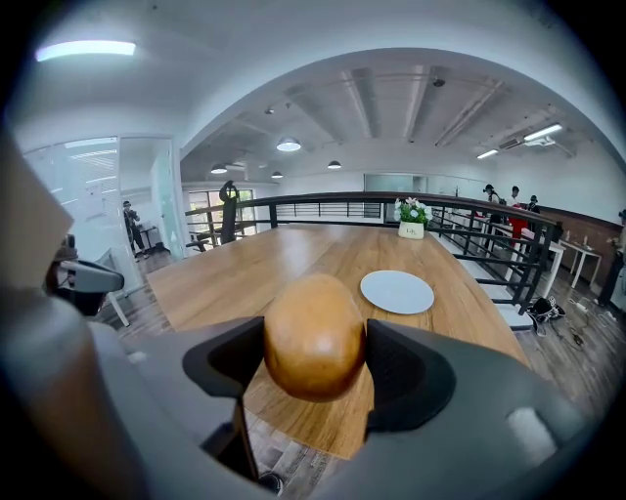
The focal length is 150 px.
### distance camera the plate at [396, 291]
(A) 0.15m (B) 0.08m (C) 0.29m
C

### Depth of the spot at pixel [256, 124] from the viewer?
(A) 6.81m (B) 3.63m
B

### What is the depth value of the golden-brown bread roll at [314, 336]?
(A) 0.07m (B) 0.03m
A

